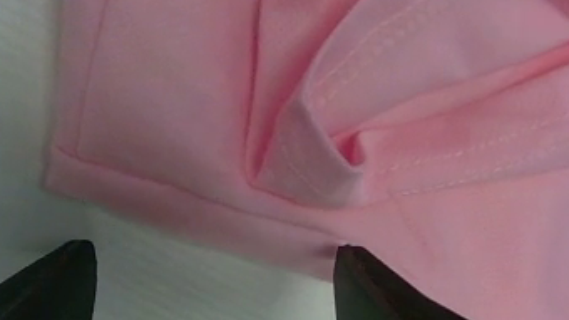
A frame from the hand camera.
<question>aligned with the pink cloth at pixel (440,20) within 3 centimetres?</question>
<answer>no</answer>
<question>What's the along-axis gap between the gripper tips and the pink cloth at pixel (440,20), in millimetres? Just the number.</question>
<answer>41</answer>
